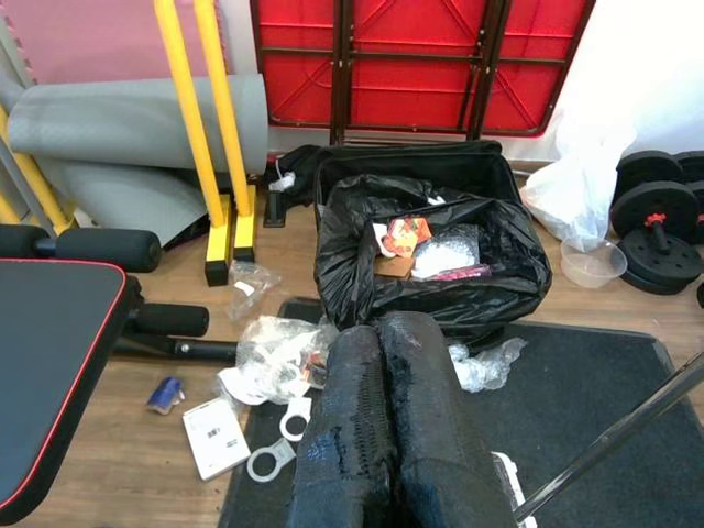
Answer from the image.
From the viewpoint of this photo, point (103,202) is 43.1 inches away.
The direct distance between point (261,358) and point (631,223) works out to 44.3 inches.
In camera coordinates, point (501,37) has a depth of 44.8 inches.
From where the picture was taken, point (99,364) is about 18.6 inches away.
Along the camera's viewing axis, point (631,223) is 51.8 inches out.
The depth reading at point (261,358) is 37.8 inches.
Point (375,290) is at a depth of 36.2 inches.
